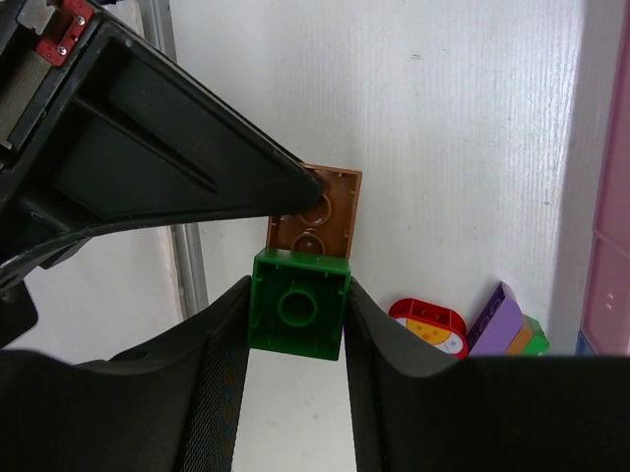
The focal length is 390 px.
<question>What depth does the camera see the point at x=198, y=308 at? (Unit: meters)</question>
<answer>Estimated at 0.396 meters.</answer>
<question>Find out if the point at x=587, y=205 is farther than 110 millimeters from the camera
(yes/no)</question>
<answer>Yes.</answer>
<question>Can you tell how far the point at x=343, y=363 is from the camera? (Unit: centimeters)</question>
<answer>Estimated at 35.5 centimeters.</answer>
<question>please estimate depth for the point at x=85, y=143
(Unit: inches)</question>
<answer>About 4.9 inches from the camera.</answer>
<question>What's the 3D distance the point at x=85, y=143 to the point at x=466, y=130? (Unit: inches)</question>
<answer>That's roughly 9.5 inches.</answer>
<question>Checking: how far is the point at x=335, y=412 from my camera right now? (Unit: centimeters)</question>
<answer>It's about 37.1 centimeters away.</answer>
